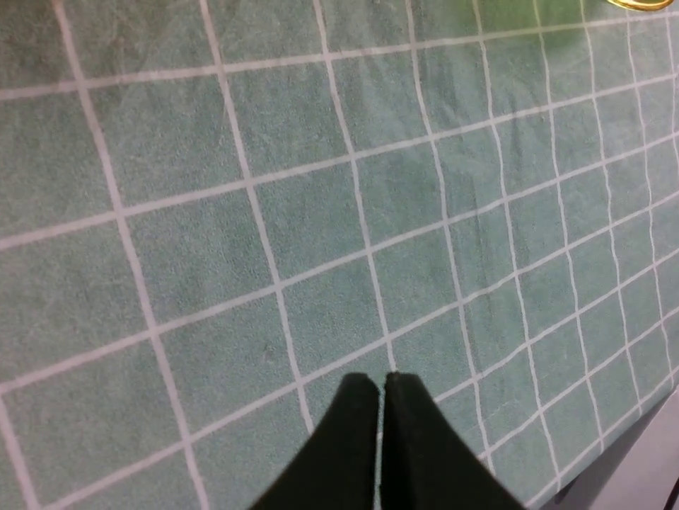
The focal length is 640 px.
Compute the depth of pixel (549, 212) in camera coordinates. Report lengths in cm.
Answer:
34.7 centimetres.
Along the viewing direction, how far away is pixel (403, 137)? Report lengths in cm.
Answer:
27.9 centimetres.
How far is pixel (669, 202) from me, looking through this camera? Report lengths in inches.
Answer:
16.8 inches.
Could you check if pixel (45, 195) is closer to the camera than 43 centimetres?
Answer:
Yes.
